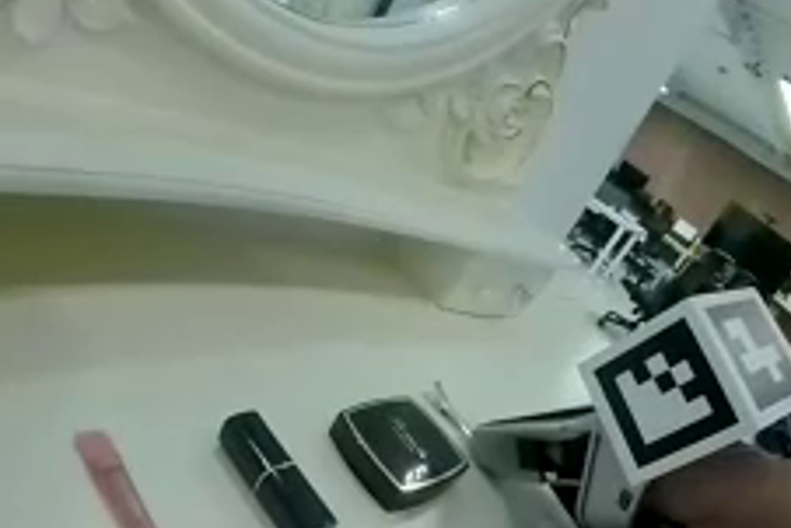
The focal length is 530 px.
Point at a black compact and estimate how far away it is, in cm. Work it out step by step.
Location: (393, 449)
Edges: (365, 404), (437, 499)
Span in the image = √((437 - 365)² + (499 - 404)²) = 119 px
Real span ≈ 7.0 cm
Distance = focal length · real span / span in the image = 530 · 7.0 / 119 = 31.2 cm
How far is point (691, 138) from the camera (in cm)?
453.4
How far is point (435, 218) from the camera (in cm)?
45.1
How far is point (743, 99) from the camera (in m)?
3.944
